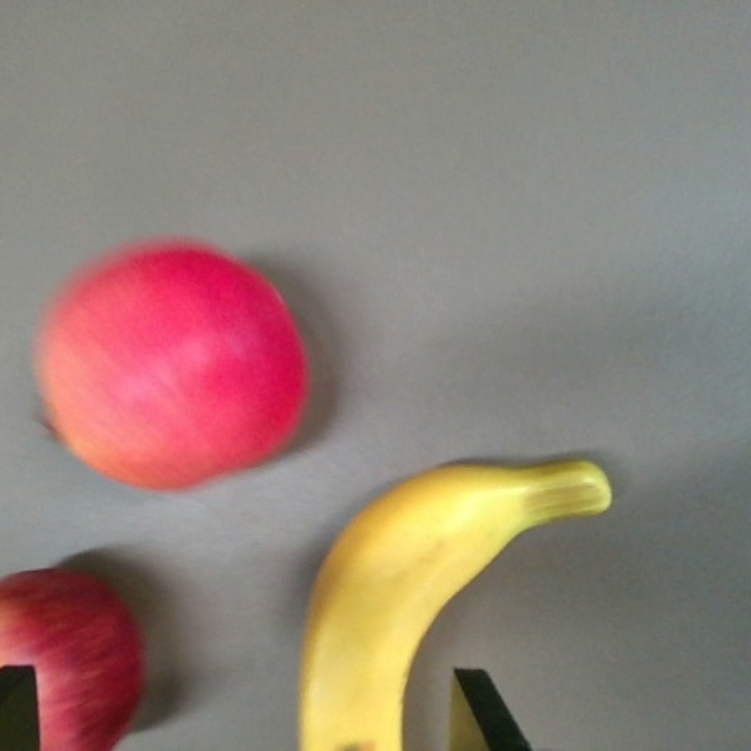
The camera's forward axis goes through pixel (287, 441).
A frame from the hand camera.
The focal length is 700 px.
Give the position of the yellow banana in the camera frame (x forward, y left, z up), in m.
Answer: 0.207, -0.028, -0.073
Suppose the camera sits at the origin with axes x forward, y left, z up. Where, in m, is the plain red apple?
Answer: 0.176, 0.028, 0.020
